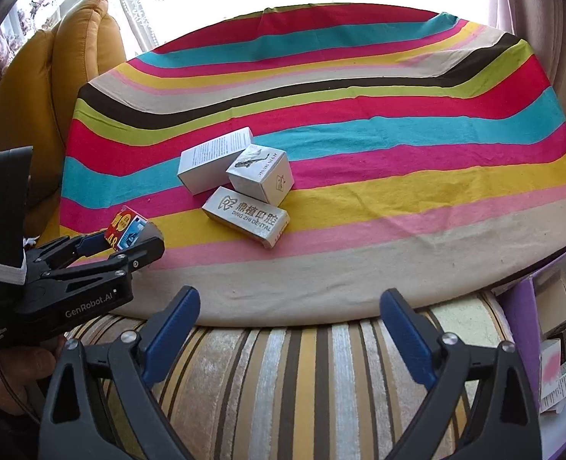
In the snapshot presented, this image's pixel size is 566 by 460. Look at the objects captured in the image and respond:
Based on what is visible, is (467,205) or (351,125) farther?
(351,125)

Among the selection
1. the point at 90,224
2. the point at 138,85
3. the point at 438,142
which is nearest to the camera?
the point at 438,142

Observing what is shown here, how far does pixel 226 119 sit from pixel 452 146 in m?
0.32

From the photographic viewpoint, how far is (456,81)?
0.946 feet

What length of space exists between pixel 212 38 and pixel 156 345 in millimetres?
635

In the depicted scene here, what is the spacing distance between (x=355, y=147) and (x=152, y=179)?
0.887 ft

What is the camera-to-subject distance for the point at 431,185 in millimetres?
191

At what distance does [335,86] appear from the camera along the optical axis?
334 millimetres

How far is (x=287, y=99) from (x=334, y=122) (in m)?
0.11

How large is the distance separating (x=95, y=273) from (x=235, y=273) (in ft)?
0.36

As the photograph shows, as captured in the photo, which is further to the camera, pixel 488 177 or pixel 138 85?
pixel 138 85

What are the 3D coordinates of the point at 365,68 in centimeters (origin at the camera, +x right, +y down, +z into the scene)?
(16.3, -32.2, 36.8)

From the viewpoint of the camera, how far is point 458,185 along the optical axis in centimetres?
18.6

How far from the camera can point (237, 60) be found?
0.45 metres

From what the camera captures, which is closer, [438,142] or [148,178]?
[438,142]

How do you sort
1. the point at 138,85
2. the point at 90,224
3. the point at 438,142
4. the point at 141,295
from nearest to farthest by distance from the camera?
the point at 141,295 < the point at 438,142 < the point at 90,224 < the point at 138,85

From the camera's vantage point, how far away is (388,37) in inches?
15.04

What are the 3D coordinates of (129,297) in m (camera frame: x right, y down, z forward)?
(-0.093, 0.042, 0.116)

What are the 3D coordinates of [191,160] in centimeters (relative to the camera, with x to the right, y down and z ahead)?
(-9.7, -7.3, 22.7)

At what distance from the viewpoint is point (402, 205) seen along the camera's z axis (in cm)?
18.9

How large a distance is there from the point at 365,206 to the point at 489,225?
0.13 meters

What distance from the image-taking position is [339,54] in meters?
0.41

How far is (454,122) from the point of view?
0.782 ft
